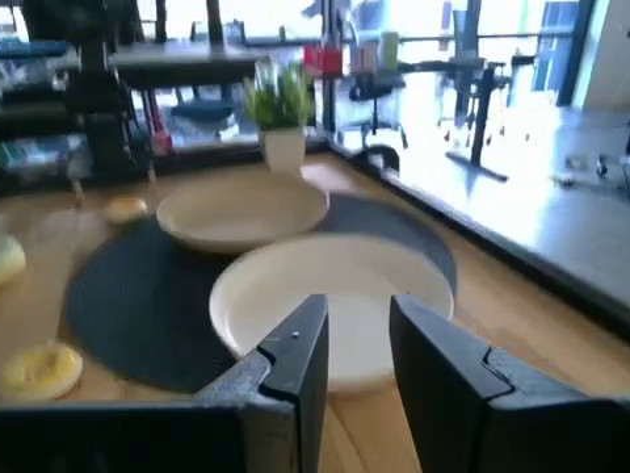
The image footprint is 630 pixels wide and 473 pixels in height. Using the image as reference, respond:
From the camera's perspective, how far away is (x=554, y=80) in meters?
4.63

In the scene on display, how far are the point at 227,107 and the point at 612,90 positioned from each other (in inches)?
165.18

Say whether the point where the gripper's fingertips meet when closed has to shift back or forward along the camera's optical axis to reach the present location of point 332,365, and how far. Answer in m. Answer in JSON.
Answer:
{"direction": "forward", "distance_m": 0.195}

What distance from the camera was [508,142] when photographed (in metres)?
3.86

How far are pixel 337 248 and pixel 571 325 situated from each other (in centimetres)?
21.7

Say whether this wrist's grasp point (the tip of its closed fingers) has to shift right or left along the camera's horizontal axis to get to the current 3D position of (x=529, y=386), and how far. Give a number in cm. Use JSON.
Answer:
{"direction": "right", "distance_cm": 1.7}

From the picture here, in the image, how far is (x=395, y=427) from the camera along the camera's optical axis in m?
0.26

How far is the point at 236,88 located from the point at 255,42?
2.55m

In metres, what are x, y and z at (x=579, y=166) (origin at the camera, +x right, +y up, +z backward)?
(2.110, 0.561, -3.319)

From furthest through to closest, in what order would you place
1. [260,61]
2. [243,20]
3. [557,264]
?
[243,20] > [260,61] > [557,264]

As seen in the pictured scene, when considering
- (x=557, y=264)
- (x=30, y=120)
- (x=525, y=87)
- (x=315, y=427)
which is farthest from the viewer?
(x=525, y=87)

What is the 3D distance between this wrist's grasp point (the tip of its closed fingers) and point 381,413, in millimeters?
190

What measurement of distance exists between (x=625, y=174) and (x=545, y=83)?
1953 millimetres

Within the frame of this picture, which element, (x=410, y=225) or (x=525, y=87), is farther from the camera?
(x=525, y=87)

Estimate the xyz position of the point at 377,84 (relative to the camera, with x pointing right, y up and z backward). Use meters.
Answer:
(0.482, 1.166, -3.261)

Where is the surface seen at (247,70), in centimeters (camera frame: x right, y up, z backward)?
(-16.2, 40.0, -102.8)

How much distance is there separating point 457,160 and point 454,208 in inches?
128.71

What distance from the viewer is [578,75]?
459.5cm

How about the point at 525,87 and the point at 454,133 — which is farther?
the point at 525,87

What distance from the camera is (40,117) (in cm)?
85.3

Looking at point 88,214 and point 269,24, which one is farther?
point 269,24

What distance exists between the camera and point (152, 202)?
1.958 feet

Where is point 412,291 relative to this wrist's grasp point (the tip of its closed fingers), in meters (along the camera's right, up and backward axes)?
(0.074, -0.030, -0.268)

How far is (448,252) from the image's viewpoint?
0.45 m

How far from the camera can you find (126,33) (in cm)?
48.6

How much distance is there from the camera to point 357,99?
3297mm

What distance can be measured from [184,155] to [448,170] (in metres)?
3.01
